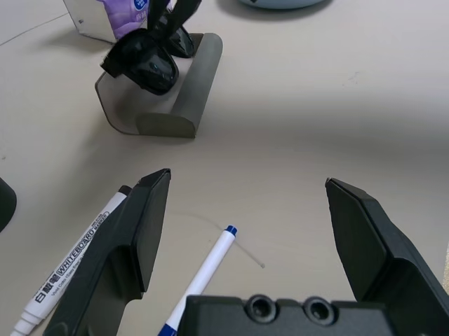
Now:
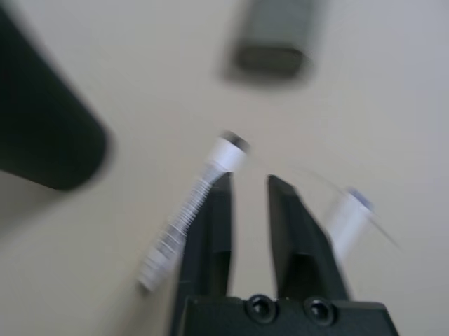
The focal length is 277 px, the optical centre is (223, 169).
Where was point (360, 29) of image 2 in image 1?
[240, 103]
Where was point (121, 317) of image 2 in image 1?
out of view
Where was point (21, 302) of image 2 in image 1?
out of view
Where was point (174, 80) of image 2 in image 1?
[84, 149]
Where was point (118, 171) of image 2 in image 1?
[15, 228]
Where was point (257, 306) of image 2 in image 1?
on the gripper
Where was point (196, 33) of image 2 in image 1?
hidden
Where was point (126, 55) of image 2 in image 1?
[47, 132]
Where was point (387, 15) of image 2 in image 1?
[261, 93]
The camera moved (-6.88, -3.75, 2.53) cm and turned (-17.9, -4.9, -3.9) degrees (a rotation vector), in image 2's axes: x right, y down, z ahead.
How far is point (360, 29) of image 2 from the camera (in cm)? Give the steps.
Same point in image 1: (240, 103)
Lens distortion: small
Corrected for the turn = (240, 103) rotated by (17.9, 4.9, 3.9) degrees = (277, 2)
Disparity in x = 277 - 360 = -83 px
Pixels from centre = 277 - 223 = 54 px
Depth = (focal length × move right - pixels from centre × move ahead) / disparity = (277 × (-6.88) - 54 × 2.53) / (-83) = (-1905.76 - 136.62) / (-83) = -2042.38 / (-83) = 24.6 cm
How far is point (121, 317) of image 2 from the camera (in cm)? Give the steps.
Same point in image 1: out of view, so can't triangulate
Estimated depth ≈ 17.5 cm
